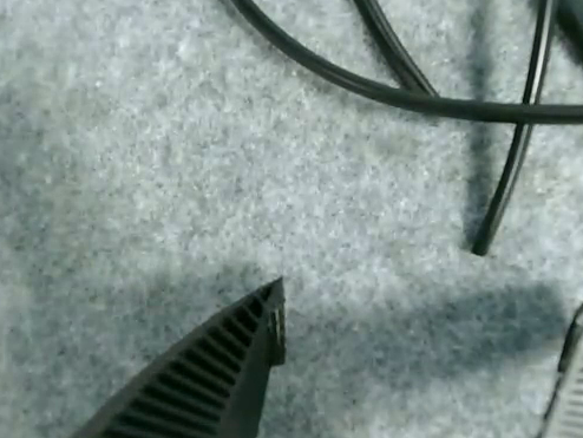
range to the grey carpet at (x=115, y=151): 142 millimeters
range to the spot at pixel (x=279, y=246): 132 millimeters
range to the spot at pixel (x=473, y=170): 122 millimeters
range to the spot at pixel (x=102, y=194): 142 millimeters
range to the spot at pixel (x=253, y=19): 129 millimeters
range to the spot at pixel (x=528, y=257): 119 millimeters
